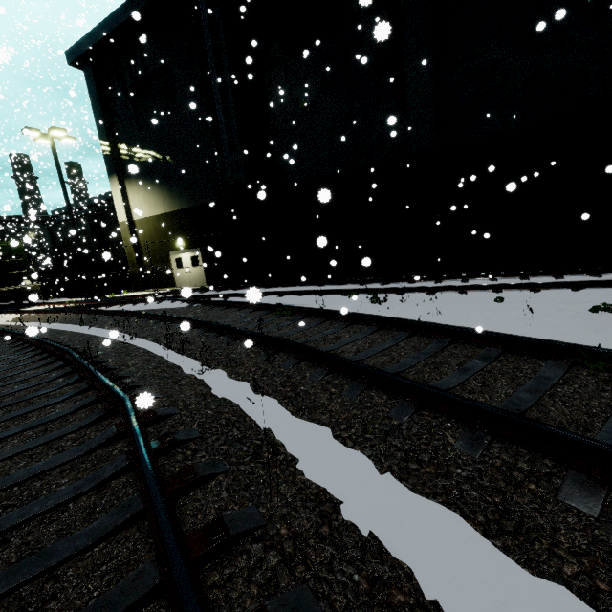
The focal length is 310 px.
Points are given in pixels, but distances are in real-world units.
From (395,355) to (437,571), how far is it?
330 centimetres

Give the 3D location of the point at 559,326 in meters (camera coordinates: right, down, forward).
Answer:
(4.70, 0.38, 5.67)

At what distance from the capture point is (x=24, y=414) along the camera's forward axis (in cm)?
448

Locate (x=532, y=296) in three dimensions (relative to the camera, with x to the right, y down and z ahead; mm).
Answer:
(5679, -228, 7684)

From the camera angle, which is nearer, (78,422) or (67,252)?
(78,422)

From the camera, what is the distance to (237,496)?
250 centimetres

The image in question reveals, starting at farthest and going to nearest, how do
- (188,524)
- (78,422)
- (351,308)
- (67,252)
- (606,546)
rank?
(67,252)
(351,308)
(78,422)
(188,524)
(606,546)

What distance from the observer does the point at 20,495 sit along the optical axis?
2.84 meters

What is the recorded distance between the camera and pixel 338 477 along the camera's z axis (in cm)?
269

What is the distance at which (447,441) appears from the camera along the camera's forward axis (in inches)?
112

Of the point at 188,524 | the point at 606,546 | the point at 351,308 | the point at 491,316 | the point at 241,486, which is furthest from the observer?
the point at 351,308

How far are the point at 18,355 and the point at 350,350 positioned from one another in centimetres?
858

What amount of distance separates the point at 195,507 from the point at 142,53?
24126mm

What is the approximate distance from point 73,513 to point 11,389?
4430 mm

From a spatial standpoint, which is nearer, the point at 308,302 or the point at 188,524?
the point at 188,524

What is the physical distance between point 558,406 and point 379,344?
2.69 meters

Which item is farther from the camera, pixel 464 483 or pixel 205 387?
pixel 205 387

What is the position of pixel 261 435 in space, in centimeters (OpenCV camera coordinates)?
(-50, 145, 343)

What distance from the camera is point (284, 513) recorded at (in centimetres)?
234

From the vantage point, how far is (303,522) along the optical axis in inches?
88.6

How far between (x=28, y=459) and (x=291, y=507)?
10.2ft

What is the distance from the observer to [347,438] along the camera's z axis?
320 cm

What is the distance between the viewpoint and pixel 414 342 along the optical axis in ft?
17.8
